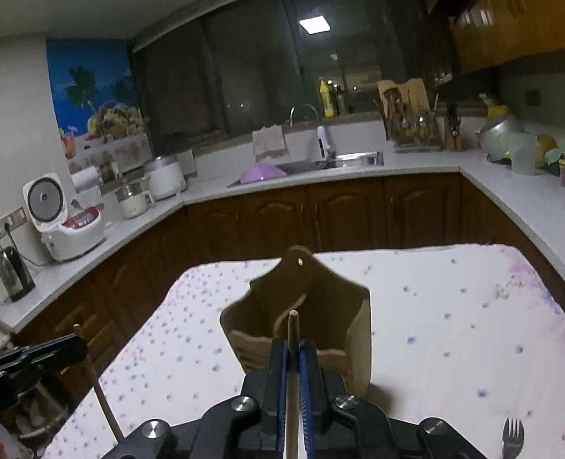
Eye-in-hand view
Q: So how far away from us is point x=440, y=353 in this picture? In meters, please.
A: 0.320 meters.
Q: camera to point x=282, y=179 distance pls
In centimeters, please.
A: 138.3 centimeters.
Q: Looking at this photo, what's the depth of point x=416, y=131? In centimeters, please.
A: 139.0 centimeters.
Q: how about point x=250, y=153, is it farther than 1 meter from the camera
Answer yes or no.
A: Yes.
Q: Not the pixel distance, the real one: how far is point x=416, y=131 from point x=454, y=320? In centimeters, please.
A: 131.1 centimeters.
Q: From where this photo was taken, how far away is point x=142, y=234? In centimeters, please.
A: 128.0 centimeters.
